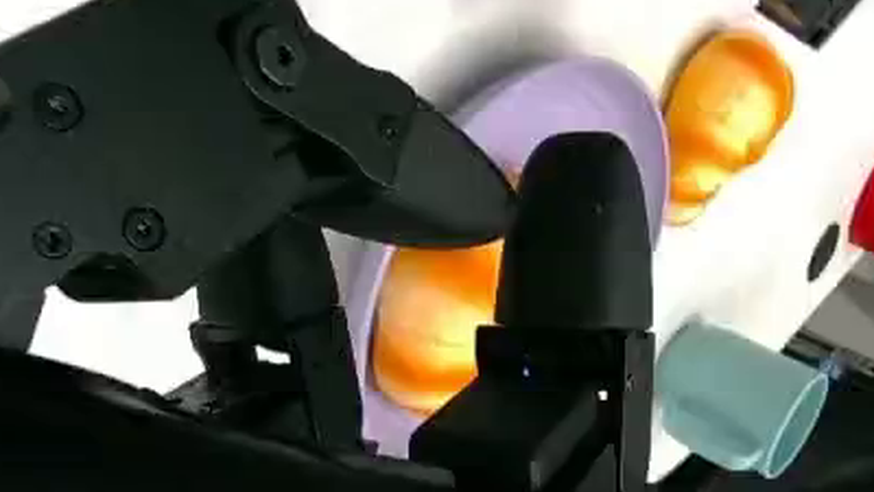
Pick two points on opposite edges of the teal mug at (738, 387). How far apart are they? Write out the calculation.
True size ≈ 8.1 cm
Opposite edges: (708, 458), (757, 346)
Size in pixels = √((757 − 708)² + (458 − 346)²) = 122 px
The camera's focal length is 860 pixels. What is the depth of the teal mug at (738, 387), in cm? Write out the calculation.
Distance from the camera = focal length × true size / size in pixels = 860 × 8.1 / 122 = 57.1 cm
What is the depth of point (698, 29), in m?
0.429
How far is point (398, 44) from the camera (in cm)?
28.4
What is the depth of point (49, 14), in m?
0.197
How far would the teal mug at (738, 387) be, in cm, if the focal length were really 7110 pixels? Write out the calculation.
Distance from the camera = focal length × true size / size in pixels = 7110 × 8.1 / 122 = 472.1 cm
